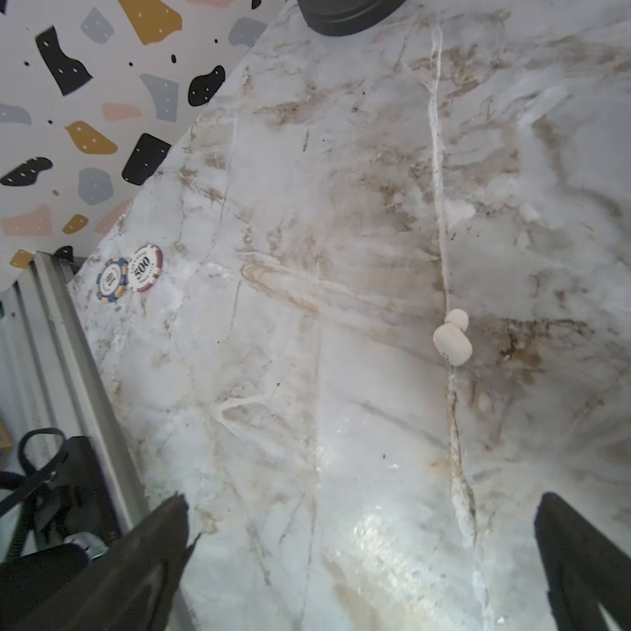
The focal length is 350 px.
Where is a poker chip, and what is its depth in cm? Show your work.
Pixel: (147, 259)
Edge pixels: (139, 291), (150, 244)
Size in the image = sqrt((150 - 139)**2 + (291 - 244)**2) = 48 px
Physical size ~ 3.9 cm
Depth = focal length * physical size / size in the image = 350 * 3.9 / 48 = 28.4 cm
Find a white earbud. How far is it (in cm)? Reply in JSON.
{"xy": [452, 343], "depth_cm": 18.1}
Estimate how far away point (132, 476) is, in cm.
26.0
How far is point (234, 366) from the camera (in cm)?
24.6
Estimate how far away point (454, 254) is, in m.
0.203
